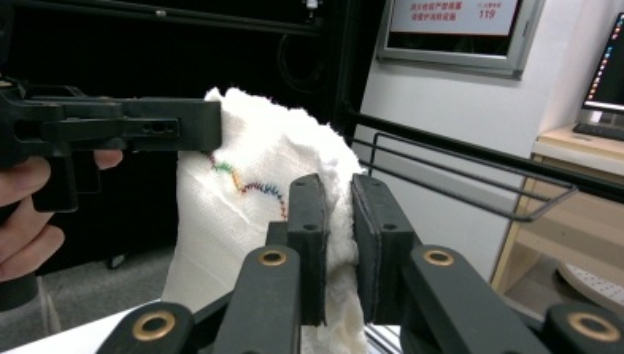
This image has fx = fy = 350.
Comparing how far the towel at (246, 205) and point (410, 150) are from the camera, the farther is point (410, 150).
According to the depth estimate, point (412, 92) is 1.51 m from the camera.
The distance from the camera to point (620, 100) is 1.33 m.
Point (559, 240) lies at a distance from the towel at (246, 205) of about 1.42 m.
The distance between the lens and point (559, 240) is 1.23 m.
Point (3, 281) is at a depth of 0.16 m.
